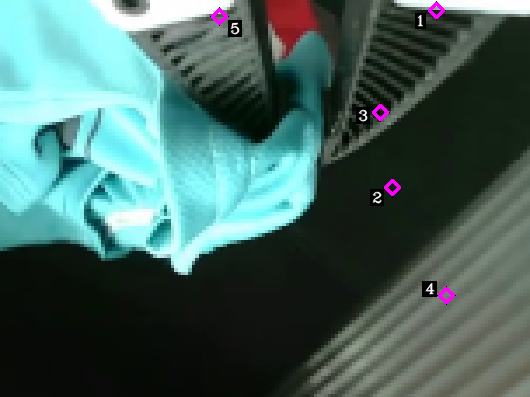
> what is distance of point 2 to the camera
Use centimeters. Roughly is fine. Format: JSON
{"answer_cm": 45}
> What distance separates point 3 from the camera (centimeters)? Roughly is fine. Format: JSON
{"answer_cm": 11}
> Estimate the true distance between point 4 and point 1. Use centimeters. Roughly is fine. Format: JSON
{"answer_cm": 48}
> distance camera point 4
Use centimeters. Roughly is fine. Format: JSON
{"answer_cm": 51}
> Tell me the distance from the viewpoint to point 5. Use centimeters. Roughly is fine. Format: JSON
{"answer_cm": 8}
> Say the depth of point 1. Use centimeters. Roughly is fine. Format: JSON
{"answer_cm": 8}
